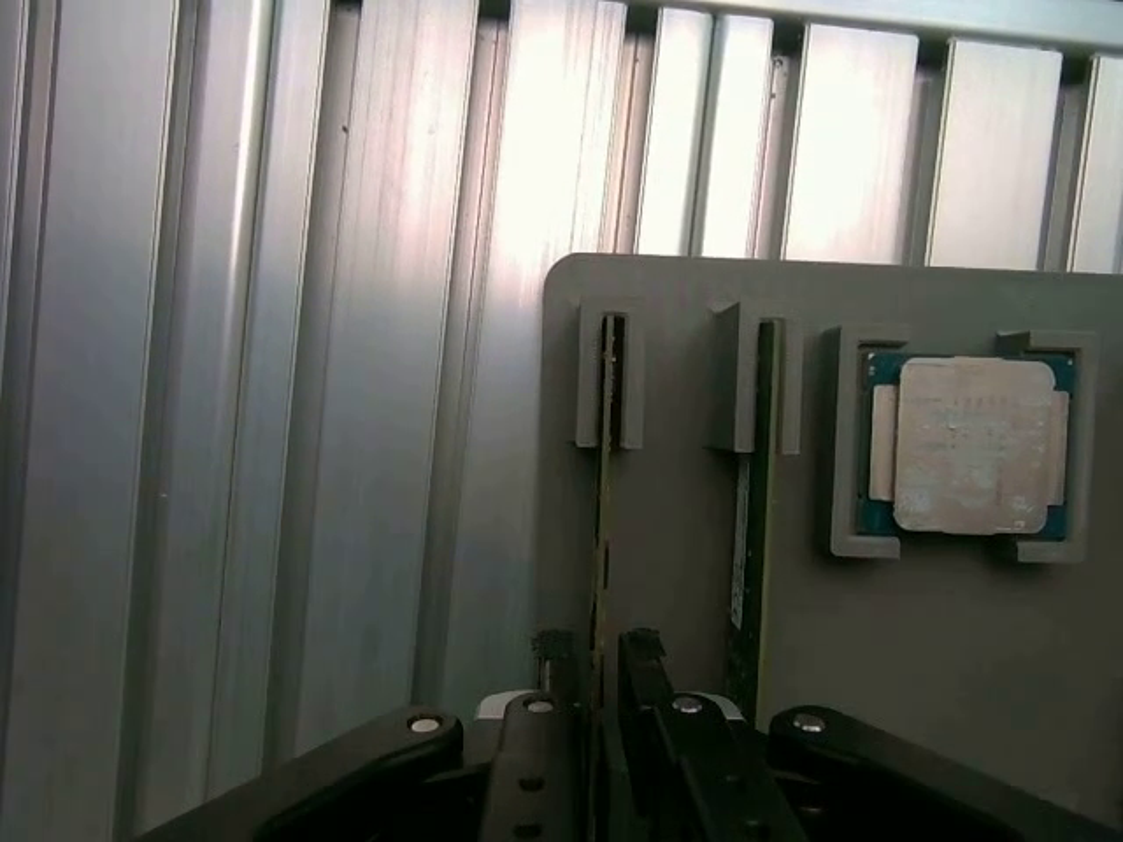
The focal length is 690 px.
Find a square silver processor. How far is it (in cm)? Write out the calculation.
Position in the image: (979, 437)
Edges: (872, 446), (1064, 446)
Apparent span = 1064 - 872 = 192 px
Real span ~ 4.8 cm
Depth = focal length * real span / apparent span = 690 * 4.8 / 192 = 17.2 cm
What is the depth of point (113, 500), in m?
0.186
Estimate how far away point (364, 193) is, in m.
0.186
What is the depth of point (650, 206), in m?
0.186
